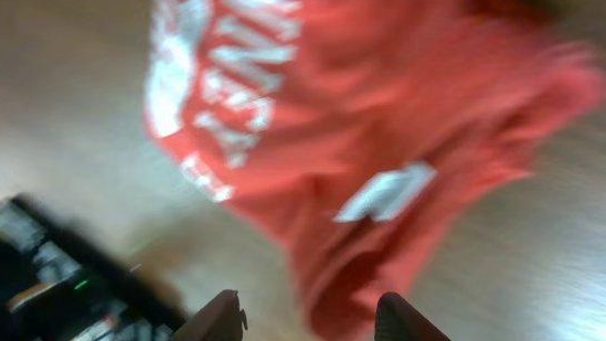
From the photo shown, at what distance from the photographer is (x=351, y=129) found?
204mm

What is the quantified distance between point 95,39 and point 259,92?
19.3cm

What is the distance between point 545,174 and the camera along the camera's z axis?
0.581 ft

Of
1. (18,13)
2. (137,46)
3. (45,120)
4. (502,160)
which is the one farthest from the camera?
(45,120)

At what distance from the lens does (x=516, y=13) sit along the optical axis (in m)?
0.159

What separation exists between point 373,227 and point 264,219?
0.267ft

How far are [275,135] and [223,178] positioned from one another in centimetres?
5.6

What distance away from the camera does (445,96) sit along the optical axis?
175 mm

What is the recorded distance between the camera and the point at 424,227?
0.676 ft

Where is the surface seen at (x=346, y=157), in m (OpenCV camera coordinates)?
(0.026, -0.008, 0.212)

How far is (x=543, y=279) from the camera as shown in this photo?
7.60 inches

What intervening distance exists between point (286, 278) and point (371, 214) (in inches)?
4.45

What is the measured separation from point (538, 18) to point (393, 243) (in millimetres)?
136

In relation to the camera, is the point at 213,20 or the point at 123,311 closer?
the point at 213,20

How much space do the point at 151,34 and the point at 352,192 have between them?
7.86 inches

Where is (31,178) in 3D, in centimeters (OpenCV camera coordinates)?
(-34.9, 1.0, 46.2)

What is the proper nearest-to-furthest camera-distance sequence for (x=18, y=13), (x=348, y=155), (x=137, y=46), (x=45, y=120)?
(x=348, y=155) → (x=137, y=46) → (x=18, y=13) → (x=45, y=120)

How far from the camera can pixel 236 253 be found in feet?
1.024

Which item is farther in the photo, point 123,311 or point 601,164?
point 123,311

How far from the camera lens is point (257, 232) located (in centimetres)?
29.2

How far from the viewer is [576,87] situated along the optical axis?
155 millimetres

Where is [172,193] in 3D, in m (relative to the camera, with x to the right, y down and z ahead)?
(-0.119, 0.021, 0.330)
